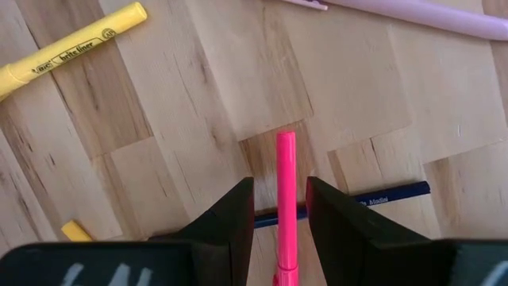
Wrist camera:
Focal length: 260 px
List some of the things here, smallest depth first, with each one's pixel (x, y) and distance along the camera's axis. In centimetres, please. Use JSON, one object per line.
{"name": "yellow highlighter", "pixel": [14, 75], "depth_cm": 13.2}
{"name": "dark blue pencil", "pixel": [419, 188], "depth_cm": 13.5}
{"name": "yellow plastic piece", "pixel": [72, 230], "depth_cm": 15.5}

